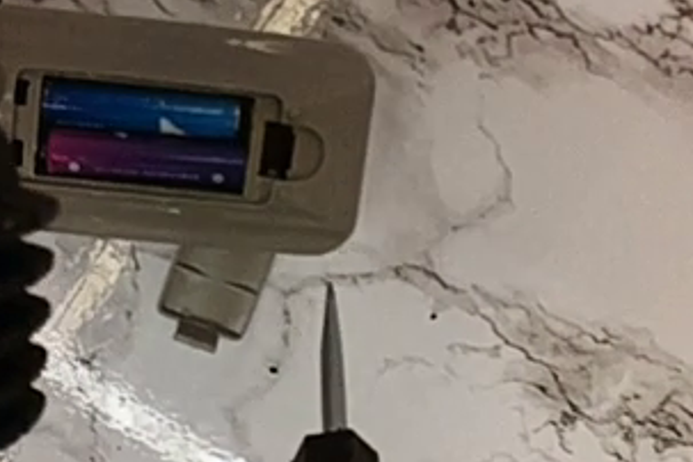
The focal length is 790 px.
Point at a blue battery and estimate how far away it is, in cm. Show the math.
Position in the image: (88, 106)
Edge pixels: (41, 101), (244, 119)
Size in the image = √((244 - 41)² + (119 - 101)²) = 204 px
Physical size ≈ 4.3 cm
Depth = focal length · physical size / size in the image = 790 · 4.3 / 204 = 16.7 cm
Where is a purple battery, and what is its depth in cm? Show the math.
Position in the image: (78, 156)
Edge pixels: (45, 151), (246, 169)
Size in the image = √((246 - 45)² + (169 - 151)²) = 202 px
Physical size ≈ 4.3 cm
Depth = focal length · physical size / size in the image = 790 · 4.3 / 202 = 16.8 cm
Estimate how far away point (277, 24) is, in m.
0.196
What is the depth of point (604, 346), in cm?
21.6
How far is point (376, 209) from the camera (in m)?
0.204
